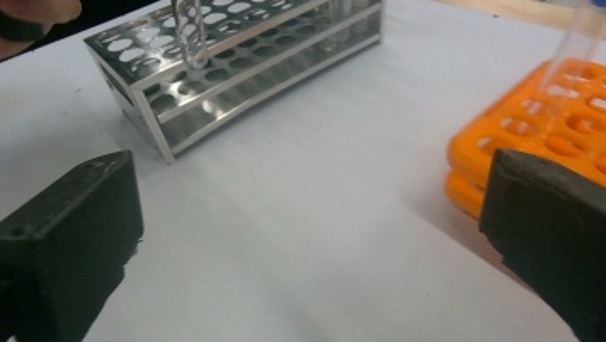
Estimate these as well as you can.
(1) What is the depth value of pixel (x=431, y=269)? Report lengths in centimeters.
Solution: I'd say 20.3 cm.
(2) What is the Euclidean distance between pixel (x=428, y=102) and pixel (x=545, y=19)? Report lengths in centimeters.
Solution: It comes to 23.1 cm.
(3) Is pixel (x=414, y=75) nearer to the camera than pixel (x=458, y=14), or the other way round?
Solution: Looks like pixel (x=414, y=75).
